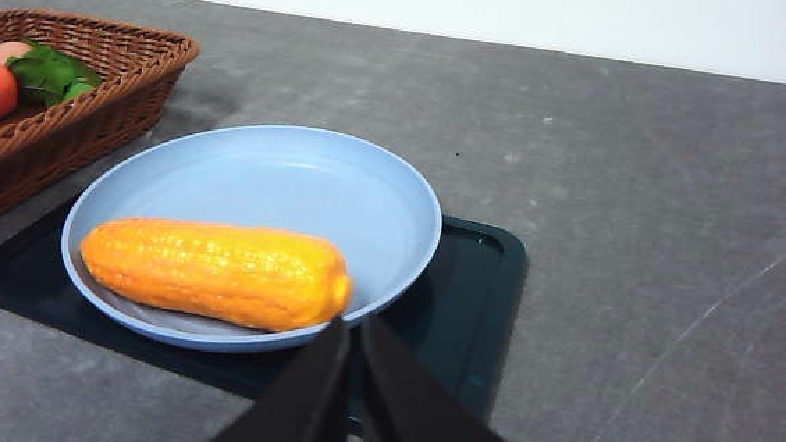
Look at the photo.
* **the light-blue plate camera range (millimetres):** 406
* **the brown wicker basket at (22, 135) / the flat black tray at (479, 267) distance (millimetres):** 261
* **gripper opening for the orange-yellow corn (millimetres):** 44
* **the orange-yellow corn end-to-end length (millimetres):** 129
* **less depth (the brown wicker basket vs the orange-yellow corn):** orange-yellow corn
